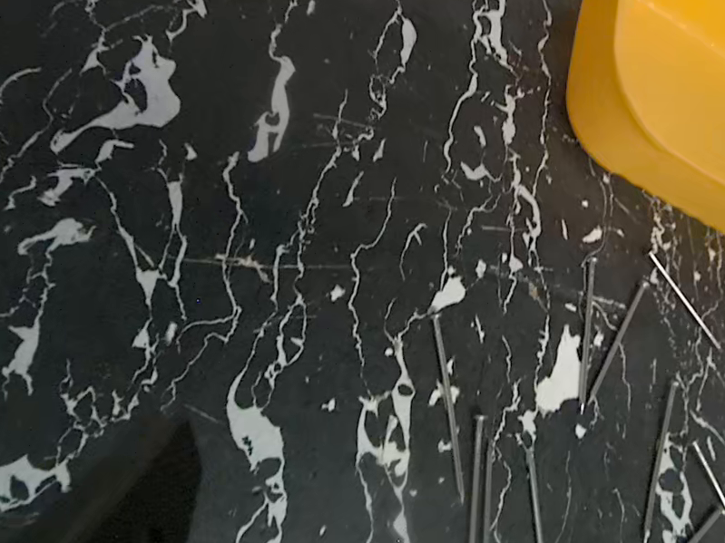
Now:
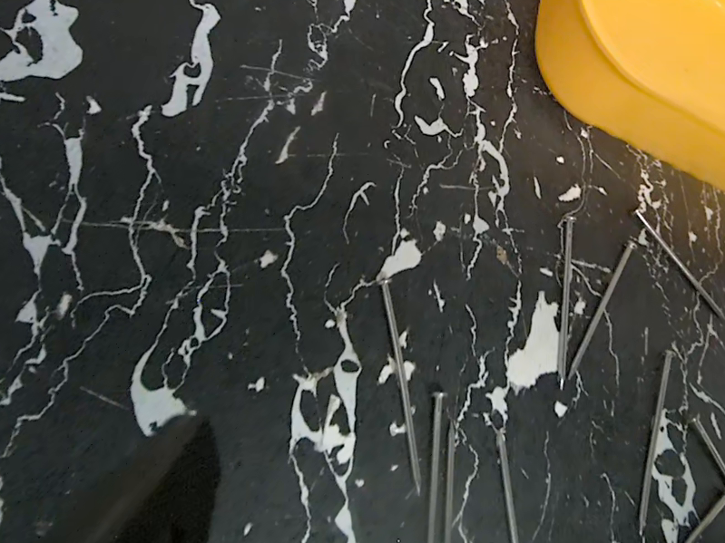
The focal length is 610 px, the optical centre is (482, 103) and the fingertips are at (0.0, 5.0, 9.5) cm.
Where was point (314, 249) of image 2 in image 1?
[375, 285]
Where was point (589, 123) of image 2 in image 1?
[610, 170]
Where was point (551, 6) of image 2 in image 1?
[583, 63]
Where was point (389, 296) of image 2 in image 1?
[438, 328]
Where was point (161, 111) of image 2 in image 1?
[246, 157]
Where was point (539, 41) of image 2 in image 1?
[570, 93]
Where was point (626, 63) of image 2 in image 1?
[649, 123]
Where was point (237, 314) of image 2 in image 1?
[312, 342]
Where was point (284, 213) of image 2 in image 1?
[350, 251]
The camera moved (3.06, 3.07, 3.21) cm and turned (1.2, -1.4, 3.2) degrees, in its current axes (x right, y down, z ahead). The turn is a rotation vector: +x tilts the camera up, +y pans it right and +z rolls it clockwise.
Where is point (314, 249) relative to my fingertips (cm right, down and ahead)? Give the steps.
In image 1: (375, 285)
Lens distortion: small
With the camera's turn undone = (375, 285) rotated by (-1.2, 1.4, -3.2) degrees = (400, 304)
Shift in x = 400 − 314 = 86 px
Pixels from centre = 400 − 482 = -82 px
Depth = (focal length × move right − pixels from centre × move ahead) / shift = (610 × 3.06 − (-82) × 3.21) / 86 = (1866.6 − (-263.22)) / 86 = 2129.82 / 86 = 24.8 cm
Right of the camera ≈ -6.8 cm
Down from the camera ≈ 5.6 cm
From the fingertips = (right, down, depth) − fingertips = (-6.8, 5.6, 24.8) − (0.0, 5.0, 9.5) = (-6.8, 0.6, 15.3) cm
Between the fingers? no
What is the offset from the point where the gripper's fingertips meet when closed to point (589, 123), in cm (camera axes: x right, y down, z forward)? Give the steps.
In image 1: (610, 170)
Lens distortion: small, but non-square pixels can throw off triangulation
Depth ≈ 32.9 cm
Right of the camera = (x − centre x) × depth / focal length = (589 − 482) × 32.9 / 610 = 5.8 cm
Down from the camera = (y − centre y) × depth / focal length = (123 − 103) × 32.9 / 610 = 1.1 cm
From the fingertips = (right, down, depth) − fingertips = (5.8, 1.1, 32.9) − (0.0, 5.0, 9.5) = (5.8, -3.9, 23.4) cm
Between the fingers? no
